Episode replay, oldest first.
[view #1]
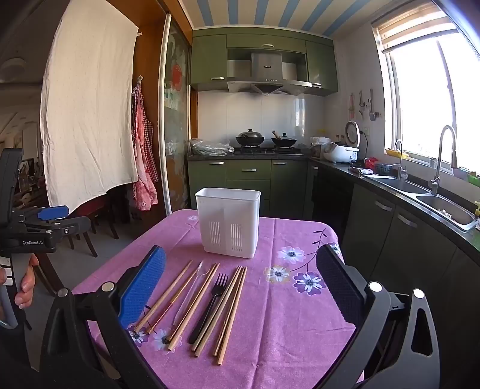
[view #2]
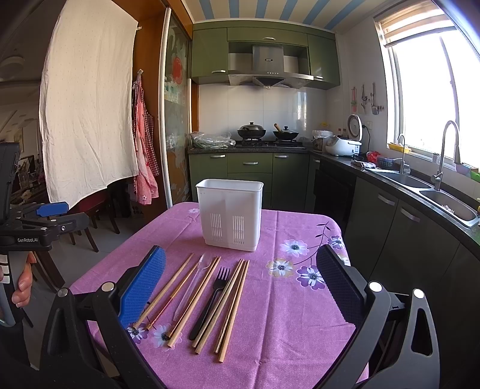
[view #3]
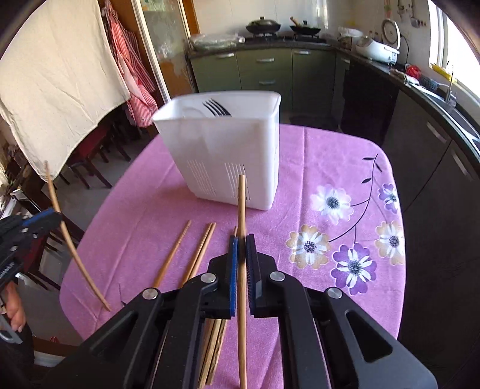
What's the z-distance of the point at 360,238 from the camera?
From the lens, the point at 360,238 is about 8.6 in away.
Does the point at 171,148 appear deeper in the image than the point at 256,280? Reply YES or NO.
YES
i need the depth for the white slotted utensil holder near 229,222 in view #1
The depth of the white slotted utensil holder near 229,222 in view #1 is 16.2 in.
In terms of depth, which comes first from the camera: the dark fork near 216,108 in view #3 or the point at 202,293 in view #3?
Depth-wise, of the dark fork near 216,108 in view #3 and the point at 202,293 in view #3, the nearer is the point at 202,293 in view #3.
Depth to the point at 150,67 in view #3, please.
Along the camera's viewing axis, the point at 150,67 in view #3 is 32.6 in out.
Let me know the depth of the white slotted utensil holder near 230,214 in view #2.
The z-distance from the camera to the white slotted utensil holder near 230,214 in view #2 is 15.9 in.
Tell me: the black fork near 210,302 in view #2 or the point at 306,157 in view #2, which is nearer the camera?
Of the black fork near 210,302 in view #2 and the point at 306,157 in view #2, the one in front from the camera's view is the black fork near 210,302 in view #2.
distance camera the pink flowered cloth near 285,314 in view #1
The scene depth at the pink flowered cloth near 285,314 in view #1 is 10.8 in.
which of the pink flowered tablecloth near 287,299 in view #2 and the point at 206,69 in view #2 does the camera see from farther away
Between the pink flowered tablecloth near 287,299 in view #2 and the point at 206,69 in view #2, the greater distance from the camera belongs to the point at 206,69 in view #2.
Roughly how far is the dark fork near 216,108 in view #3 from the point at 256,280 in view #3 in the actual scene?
The 3D distance between the dark fork near 216,108 in view #3 and the point at 256,280 in view #3 comes to 7.9 in.
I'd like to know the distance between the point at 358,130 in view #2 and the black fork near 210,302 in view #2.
The 3D distance between the point at 358,130 in view #2 and the black fork near 210,302 in view #2 comes to 69.1 in.
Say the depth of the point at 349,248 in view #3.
The point at 349,248 in view #3 is at a depth of 8.4 in.
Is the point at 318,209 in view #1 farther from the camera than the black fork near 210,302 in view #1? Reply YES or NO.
YES
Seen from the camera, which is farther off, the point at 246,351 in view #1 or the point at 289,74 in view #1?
For the point at 246,351 in view #1 versus the point at 289,74 in view #1, the deeper object is the point at 289,74 in view #1.
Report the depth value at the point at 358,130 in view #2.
The point at 358,130 in view #2 is at a depth of 53.2 in.
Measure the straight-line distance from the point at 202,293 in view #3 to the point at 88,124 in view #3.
The straight-line distance between the point at 202,293 in view #3 and the point at 88,124 in view #3 is 44.0 in.
